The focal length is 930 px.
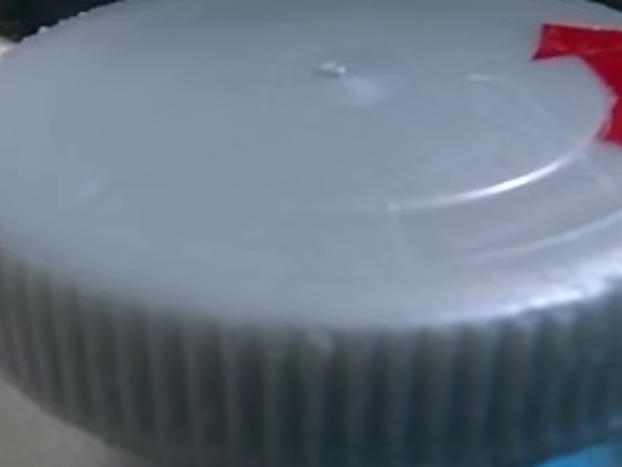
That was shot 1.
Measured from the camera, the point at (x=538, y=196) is 6 cm away.
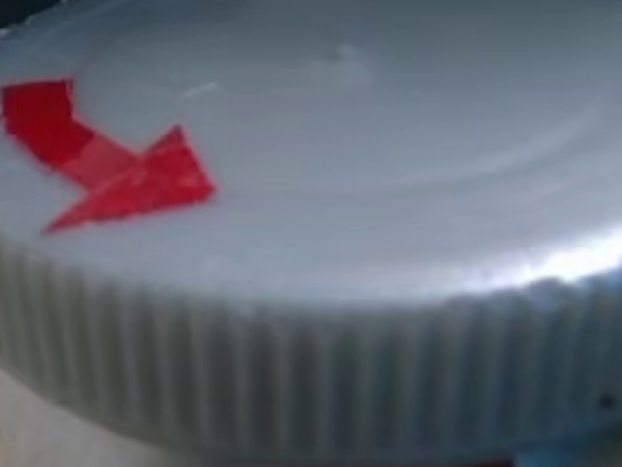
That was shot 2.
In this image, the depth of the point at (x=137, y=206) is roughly 6 cm.
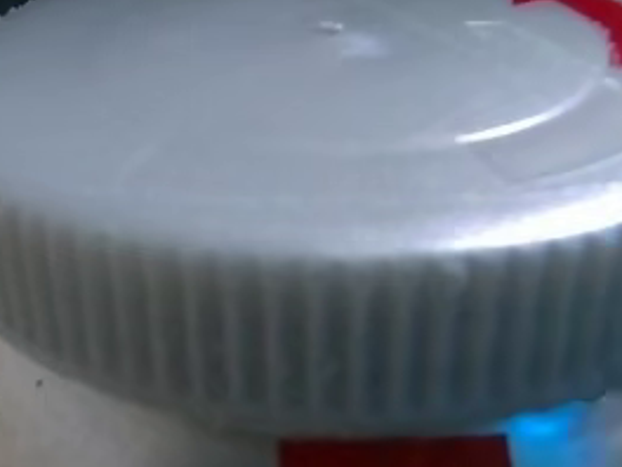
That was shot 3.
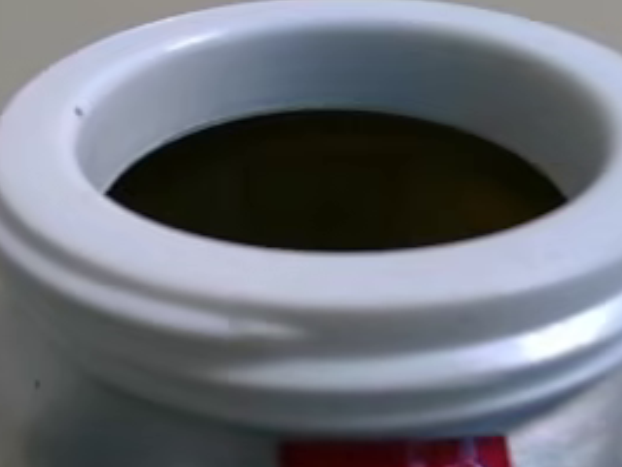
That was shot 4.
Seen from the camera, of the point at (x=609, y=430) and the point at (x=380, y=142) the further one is the point at (x=380, y=142).
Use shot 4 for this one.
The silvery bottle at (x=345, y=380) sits 6 cm from the camera.
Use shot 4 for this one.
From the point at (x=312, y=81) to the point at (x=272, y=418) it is 4 cm.
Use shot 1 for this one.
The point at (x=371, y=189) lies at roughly 6 cm from the camera.
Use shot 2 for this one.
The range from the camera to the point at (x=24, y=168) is 6 cm.
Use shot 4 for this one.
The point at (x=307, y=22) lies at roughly 9 cm from the camera.
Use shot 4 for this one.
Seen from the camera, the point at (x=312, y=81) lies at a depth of 10 cm.
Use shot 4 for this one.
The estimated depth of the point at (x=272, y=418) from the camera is 6 cm.
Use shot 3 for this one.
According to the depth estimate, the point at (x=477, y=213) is 6 cm from the camera.
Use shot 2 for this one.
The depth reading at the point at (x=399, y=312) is 5 cm.
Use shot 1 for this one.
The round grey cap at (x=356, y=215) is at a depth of 6 cm.
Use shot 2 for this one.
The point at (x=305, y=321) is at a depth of 5 cm.
